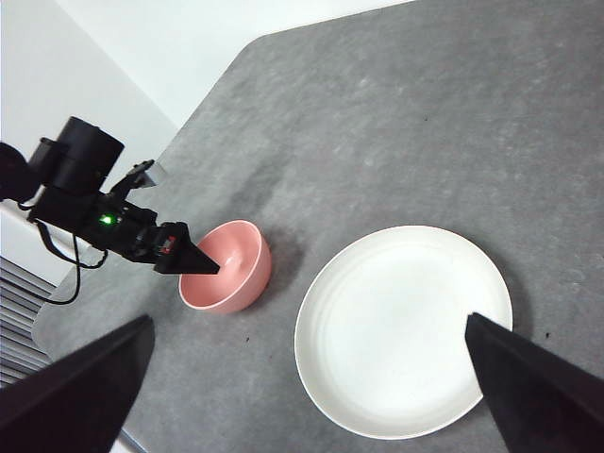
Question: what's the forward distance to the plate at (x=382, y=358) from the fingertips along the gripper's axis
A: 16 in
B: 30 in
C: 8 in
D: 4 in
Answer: C: 8 in

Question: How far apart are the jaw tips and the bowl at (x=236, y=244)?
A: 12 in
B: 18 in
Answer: B: 18 in

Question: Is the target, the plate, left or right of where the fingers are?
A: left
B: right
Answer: B: right

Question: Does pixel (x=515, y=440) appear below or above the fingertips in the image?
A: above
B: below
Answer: B: below

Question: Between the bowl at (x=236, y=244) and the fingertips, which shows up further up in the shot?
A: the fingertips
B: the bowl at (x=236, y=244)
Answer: B: the bowl at (x=236, y=244)

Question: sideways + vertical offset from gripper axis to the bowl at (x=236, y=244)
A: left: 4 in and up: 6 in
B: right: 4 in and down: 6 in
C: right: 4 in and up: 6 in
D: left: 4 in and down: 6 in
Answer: D: left: 4 in and down: 6 in

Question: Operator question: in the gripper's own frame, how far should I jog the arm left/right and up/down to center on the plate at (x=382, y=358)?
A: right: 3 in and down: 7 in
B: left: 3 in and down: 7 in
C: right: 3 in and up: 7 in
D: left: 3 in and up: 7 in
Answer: A: right: 3 in and down: 7 in

